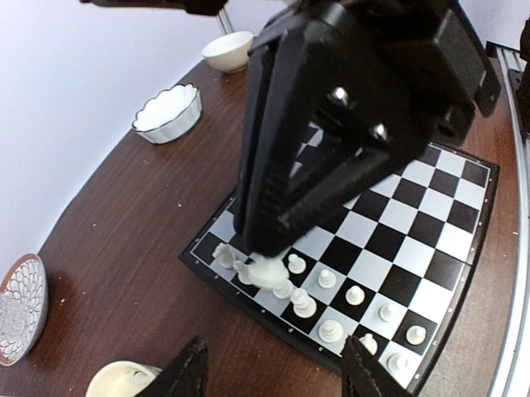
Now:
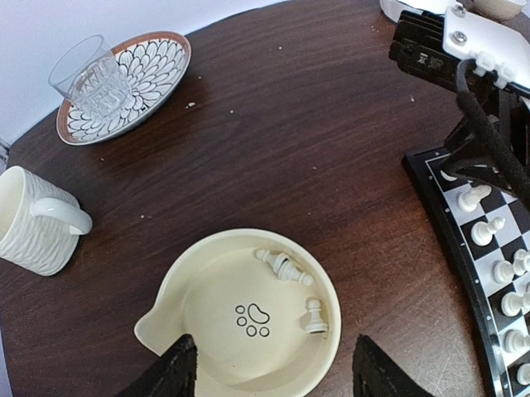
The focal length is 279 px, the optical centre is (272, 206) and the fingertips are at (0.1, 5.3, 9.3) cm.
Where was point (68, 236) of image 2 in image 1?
out of view
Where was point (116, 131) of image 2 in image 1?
[28, 344]
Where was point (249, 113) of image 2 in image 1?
[92, 288]
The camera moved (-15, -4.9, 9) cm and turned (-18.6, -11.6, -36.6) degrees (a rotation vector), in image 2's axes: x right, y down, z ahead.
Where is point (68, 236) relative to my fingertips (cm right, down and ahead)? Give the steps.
In image 1: out of view, so can't triangulate
Estimated depth: about 23.3 cm
Right of the camera: about -21.0 cm
Down from the camera: about 3.1 cm
Offset = (right, down, depth) - fingertips = (-21.0, 3.1, 23.3) - (0.1, 5.3, 9.3) = (-21.1, -2.2, 14.0) cm
Between the fingers? no
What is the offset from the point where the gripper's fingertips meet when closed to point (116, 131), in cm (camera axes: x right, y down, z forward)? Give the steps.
In image 1: (28, 344)
Lens distortion: too large to triangulate
Estimated depth: about 25.2 cm
Right of the camera: about -16.2 cm
Down from the camera: about -7.8 cm
Offset = (right, down, depth) - fingertips = (-16.2, -7.8, 25.2) - (0.1, 5.3, 9.3) = (-16.3, -13.1, 15.9) cm
Between the fingers? no
